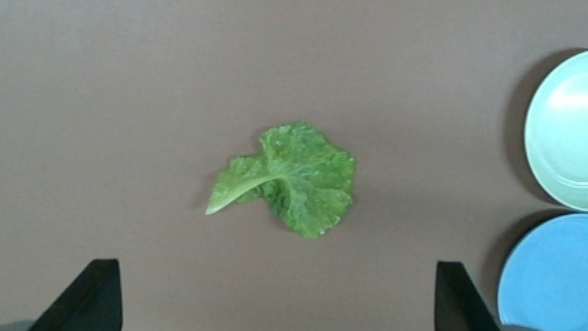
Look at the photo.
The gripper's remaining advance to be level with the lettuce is 436 mm.
